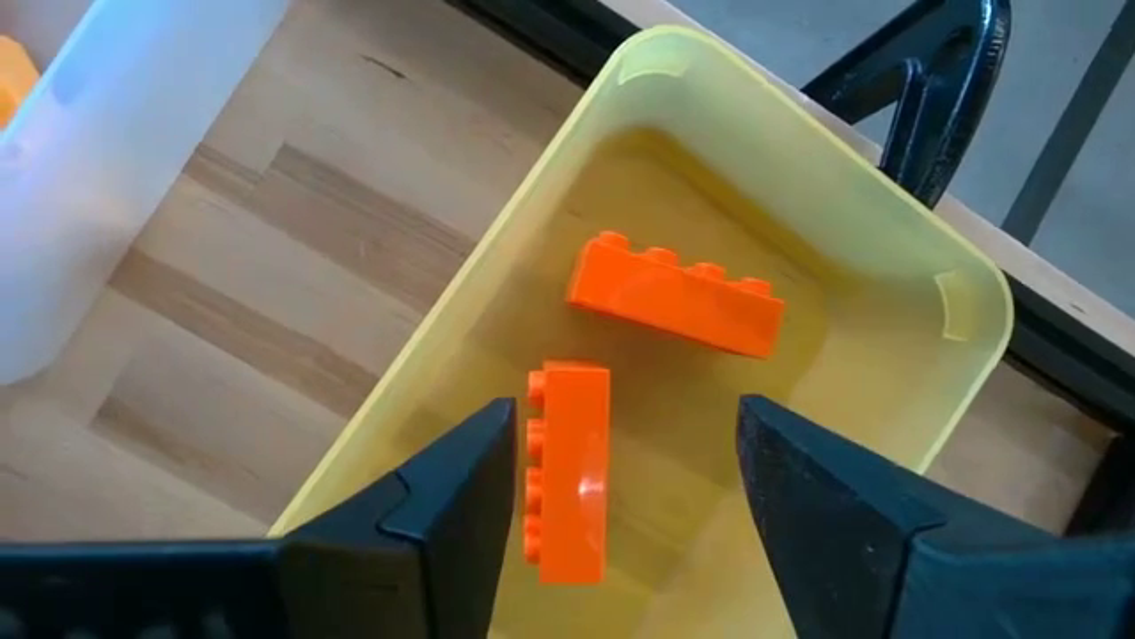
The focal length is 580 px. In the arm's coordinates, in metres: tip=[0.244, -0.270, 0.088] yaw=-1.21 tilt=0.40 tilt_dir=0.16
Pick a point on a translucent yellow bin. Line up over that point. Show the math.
Translucent yellow bin: at (692, 162)
Spot straight below the gripper: (597, 392)
Offset right in the picture ≈ 0.036 m
Offset up in the picture ≈ 0.077 m
Picture right, in the arm's axes = (cos(yaw), sin(yaw)) = (cos(-1.21), sin(-1.21)) = (0.353, -0.936)
Picture up, in the arm's axes = (-sin(yaw), cos(yaw)) = (0.936, 0.353)
Move = offset right × picture right + offset up × picture up = 0.036 × (0.353, -0.936) + 0.077 × (0.936, 0.353) = (0.085, -0.007) m
Target = tip + move = (0.244, -0.270) + (0.085, -0.007) = (0.329, -0.277) m
Distance to move = √(0.085² + (-0.007)²) = 0.085 m
Lined up before the move (within 0.02 m)? 0.085 ≥ 0.02, so no
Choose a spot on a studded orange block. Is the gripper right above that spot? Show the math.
Studded orange block: at (570, 387)
Spot straight below the gripper: (597, 392)
Offset right in the picture ≈ -0.008 m
Offset up in the picture ≈ 0.001 m
Picture right, in the arm's axes = (cos(yaw), sin(yaw)) = (cos(-1.21), sin(-1.21)) = (0.353, -0.936)
Picture up, in the arm's axes = (-sin(yaw), cos(yaw)) = (0.936, 0.353)
Move = offset right × picture right + offset up × picture up = -0.008 × (0.353, -0.936) + 0.001 × (0.936, 0.353) = (-0.002, 0.008) m
Target = tip + move = (0.244, -0.270) + (-0.002, 0.008) = (0.242, -0.262) m
Distance to move = √((-0.002)² + 0.008²) = 0.008 m
Lined up (within 0.02 m)? 0.008 < 0.02, so yes
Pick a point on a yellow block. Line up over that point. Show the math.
Yellow block: at (18, 70)
Spot straight below the gripper: (597, 392)
Offset right in the picture ≈ -0.179 m
Offset up in the picture ≈ 0.098 m
Picture right, in the arm's axes = (cos(yaw), sin(yaw)) = (cos(-1.21), sin(-1.21)) = (0.353, -0.936)
Picture up, in the arm's axes = (-sin(yaw), cos(yaw)) = (0.936, 0.353)
Move = offset right × picture right + offset up × picture up = -0.179 × (0.353, -0.936) + 0.098 × (0.936, 0.353) = (0.029, 0.202) m
Target = tip + move = (0.244, -0.270) + (0.029, 0.202) = (0.273, -0.068) m
Distance to move = √(0.029² + 0.202²) = 0.204 m
Lined up before the move (within 0.02 m)? 0.204 ≥ 0.02, so no
